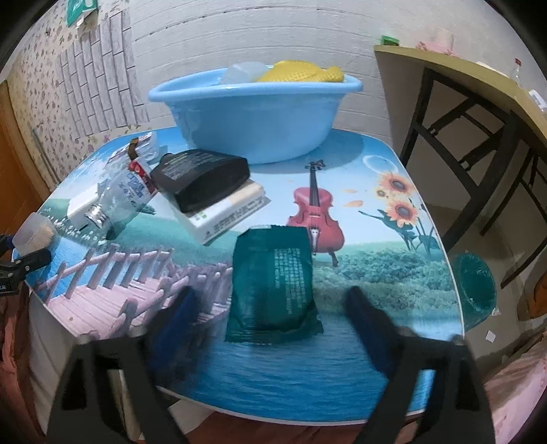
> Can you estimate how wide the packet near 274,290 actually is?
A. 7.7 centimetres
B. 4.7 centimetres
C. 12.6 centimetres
B. 4.7 centimetres
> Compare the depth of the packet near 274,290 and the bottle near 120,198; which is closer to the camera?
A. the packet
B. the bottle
A. the packet
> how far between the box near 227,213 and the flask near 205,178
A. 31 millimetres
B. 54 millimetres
A. 31 millimetres
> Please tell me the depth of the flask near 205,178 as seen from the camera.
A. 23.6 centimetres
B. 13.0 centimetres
B. 13.0 centimetres
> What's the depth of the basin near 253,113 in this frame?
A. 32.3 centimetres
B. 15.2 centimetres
B. 15.2 centimetres
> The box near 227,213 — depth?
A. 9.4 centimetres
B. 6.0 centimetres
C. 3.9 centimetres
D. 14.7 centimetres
D. 14.7 centimetres
